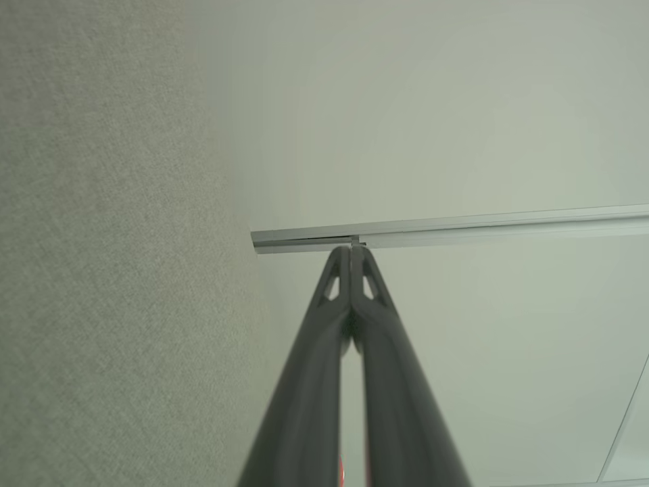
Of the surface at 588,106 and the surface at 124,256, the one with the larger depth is the surface at 588,106.
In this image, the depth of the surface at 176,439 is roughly 25.3 centimeters.
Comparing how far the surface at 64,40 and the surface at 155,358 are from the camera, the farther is the surface at 155,358.
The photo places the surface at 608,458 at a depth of 91.2 centimeters.
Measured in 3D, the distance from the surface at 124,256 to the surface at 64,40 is 12.7 centimeters.
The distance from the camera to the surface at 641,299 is 68.1 centimeters.
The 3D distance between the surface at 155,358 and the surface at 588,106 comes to 76.4 centimeters.
